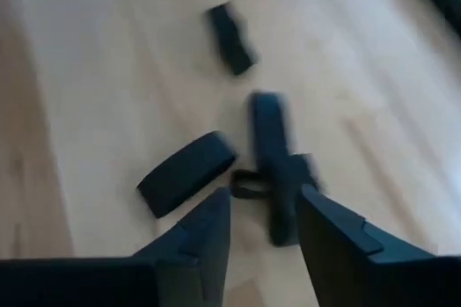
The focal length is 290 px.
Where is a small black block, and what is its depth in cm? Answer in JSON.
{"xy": [203, 160], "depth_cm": 15.7}
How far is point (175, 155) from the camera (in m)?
0.156
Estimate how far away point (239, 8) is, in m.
0.222
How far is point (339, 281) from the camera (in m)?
0.068
